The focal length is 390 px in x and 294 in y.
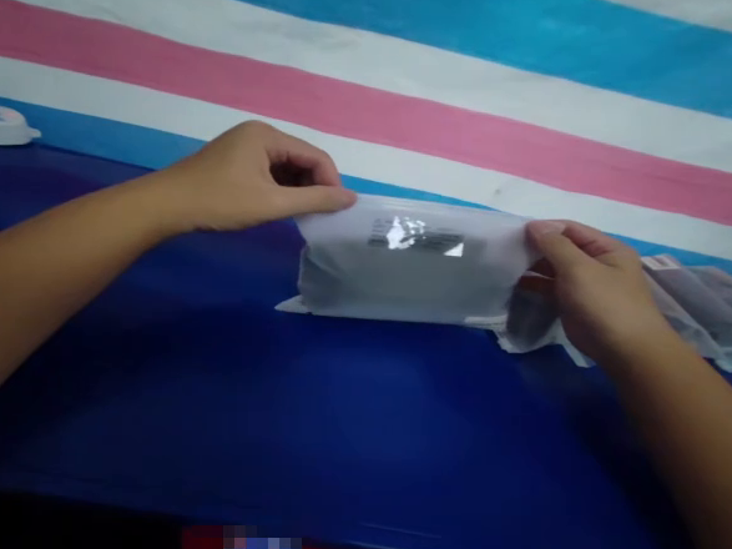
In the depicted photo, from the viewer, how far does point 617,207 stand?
0.478m

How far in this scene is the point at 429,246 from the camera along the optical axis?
27.4cm

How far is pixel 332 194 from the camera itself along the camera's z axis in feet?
0.785

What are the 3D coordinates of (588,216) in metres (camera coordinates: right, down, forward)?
(0.266, -0.093, 0.482)

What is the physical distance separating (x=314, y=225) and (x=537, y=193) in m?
0.329

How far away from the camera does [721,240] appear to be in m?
0.493

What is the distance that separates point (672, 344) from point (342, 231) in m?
0.217

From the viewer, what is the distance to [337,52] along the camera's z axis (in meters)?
0.377

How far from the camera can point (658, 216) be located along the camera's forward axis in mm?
481

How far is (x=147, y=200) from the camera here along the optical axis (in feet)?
0.649

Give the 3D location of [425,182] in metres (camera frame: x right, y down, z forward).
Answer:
(0.069, -0.146, 0.473)

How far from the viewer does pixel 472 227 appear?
0.284 m

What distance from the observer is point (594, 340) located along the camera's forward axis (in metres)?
0.257

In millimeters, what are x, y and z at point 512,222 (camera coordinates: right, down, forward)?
(106, -50, 290)
